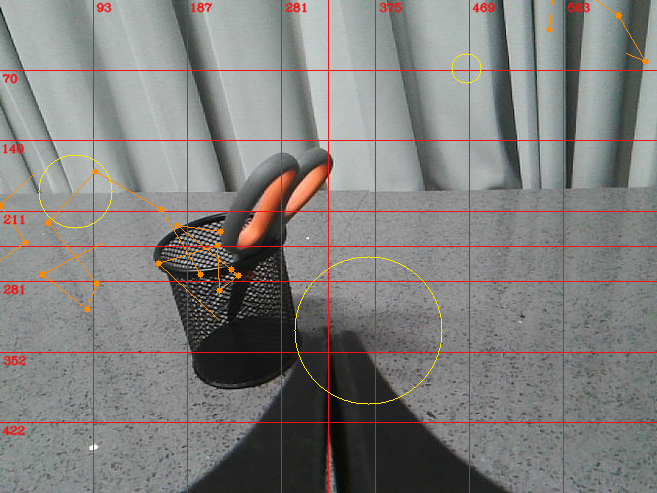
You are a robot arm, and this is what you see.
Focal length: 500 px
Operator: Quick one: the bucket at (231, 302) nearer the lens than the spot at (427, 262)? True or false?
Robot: true
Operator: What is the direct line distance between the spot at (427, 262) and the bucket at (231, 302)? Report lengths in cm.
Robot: 21.4
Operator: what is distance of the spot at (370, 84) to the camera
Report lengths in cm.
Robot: 58.8
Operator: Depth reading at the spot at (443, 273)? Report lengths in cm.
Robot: 44.4
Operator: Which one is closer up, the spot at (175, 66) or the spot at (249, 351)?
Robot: spot at (249, 351)
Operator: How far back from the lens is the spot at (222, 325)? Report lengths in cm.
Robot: 32.5
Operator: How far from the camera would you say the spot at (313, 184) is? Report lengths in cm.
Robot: 30.6
